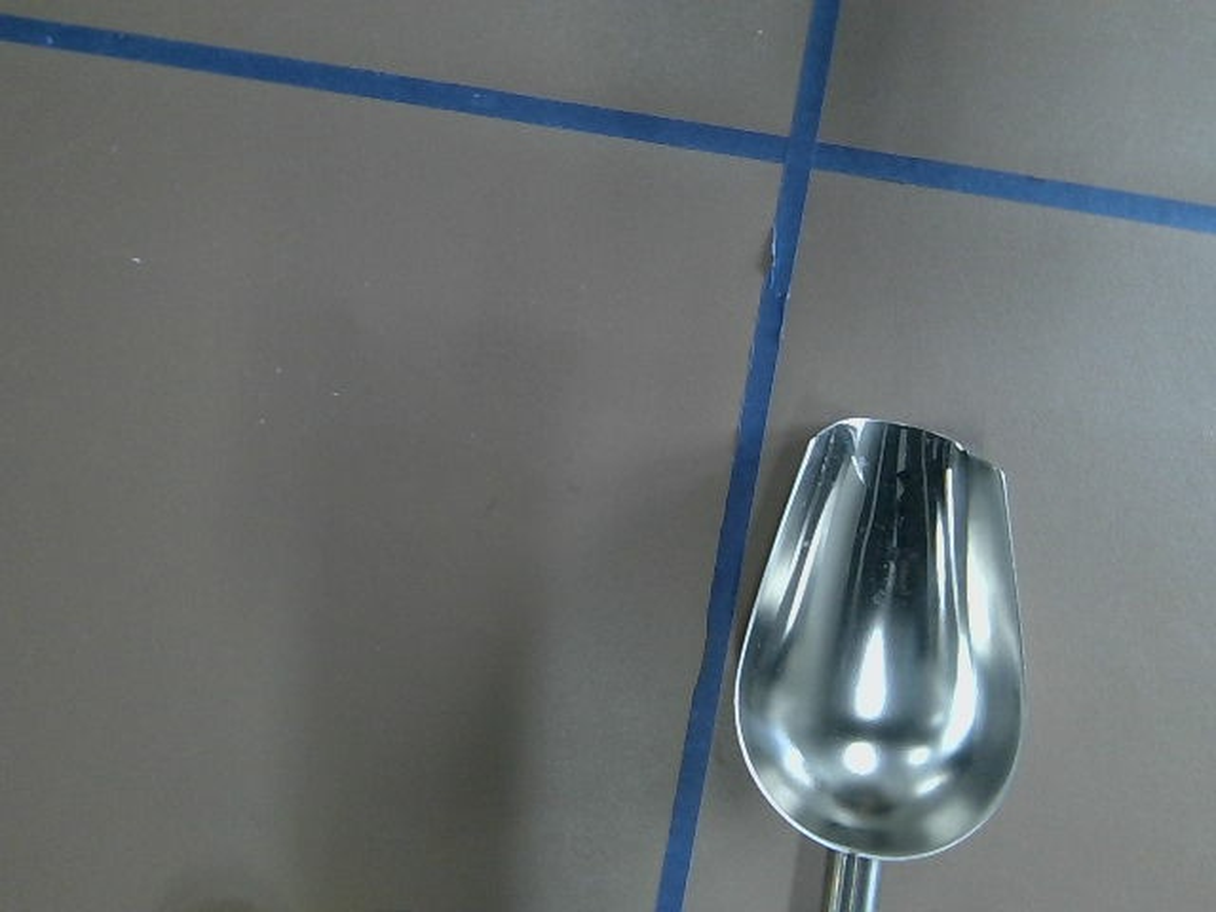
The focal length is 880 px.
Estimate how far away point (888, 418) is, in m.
0.331
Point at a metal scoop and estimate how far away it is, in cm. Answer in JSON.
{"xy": [880, 665], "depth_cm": 31.2}
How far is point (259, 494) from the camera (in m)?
0.335
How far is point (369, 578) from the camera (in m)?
0.335
